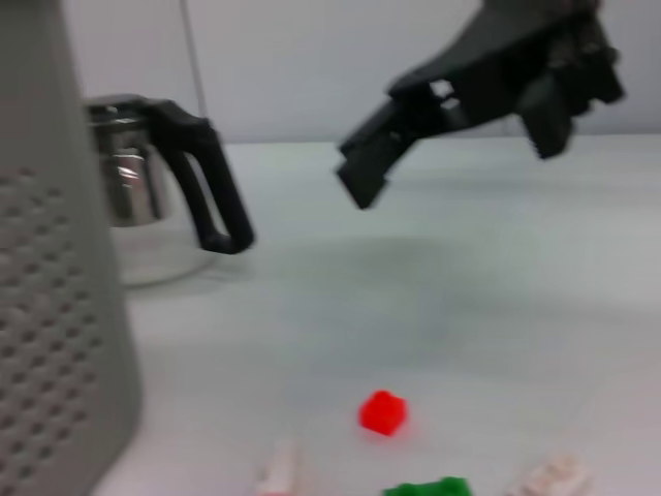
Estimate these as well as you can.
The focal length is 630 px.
Q: Report the depth value at pixel <610, 395>. Give it in inches. Number only.
A: 11.4
Q: Of the two, pixel <390, 195> and pixel <133, 179>, which one is farther back?
A: pixel <390, 195>
Q: What's the camera depth reading for pixel <135, 80> in inches? Number only.
A: 32.4
Q: Which is closest to the camera between pixel <311, 361> and pixel <38, 382>?
A: pixel <38, 382>
Q: Give me the depth of pixel <429, 120>. Give it in inches. Number only.
A: 11.7
